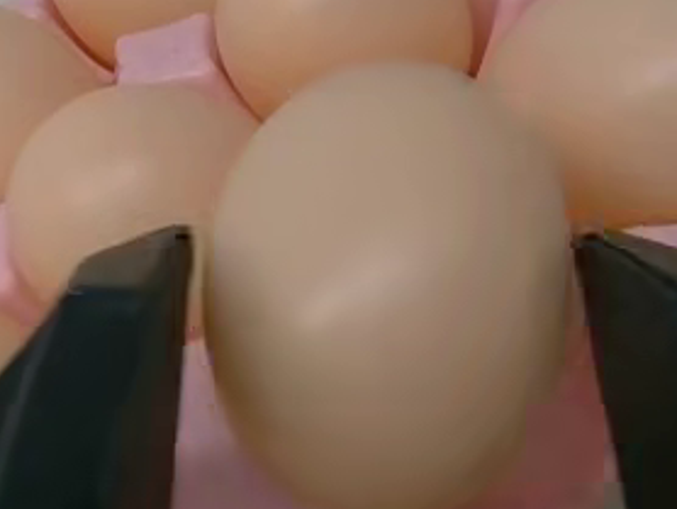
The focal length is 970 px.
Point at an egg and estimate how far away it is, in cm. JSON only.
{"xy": [383, 286], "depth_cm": 8.9}
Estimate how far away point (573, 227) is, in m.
0.127
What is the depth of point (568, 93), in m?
0.123
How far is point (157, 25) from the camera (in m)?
0.169
